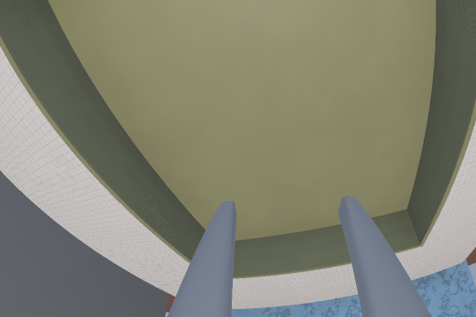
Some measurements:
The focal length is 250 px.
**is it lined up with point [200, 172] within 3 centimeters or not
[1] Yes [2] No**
[2] No

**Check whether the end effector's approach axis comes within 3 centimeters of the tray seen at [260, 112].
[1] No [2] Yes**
[2] Yes

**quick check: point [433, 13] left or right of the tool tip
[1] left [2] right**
[2] right

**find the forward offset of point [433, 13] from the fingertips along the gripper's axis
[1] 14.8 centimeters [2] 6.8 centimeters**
[2] 6.8 centimeters

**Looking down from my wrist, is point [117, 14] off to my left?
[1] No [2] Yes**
[2] Yes

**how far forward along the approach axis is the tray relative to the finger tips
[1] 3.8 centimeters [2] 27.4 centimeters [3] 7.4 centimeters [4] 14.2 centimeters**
[3] 7.4 centimeters

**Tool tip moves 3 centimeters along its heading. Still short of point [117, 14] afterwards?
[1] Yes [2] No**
[1] Yes

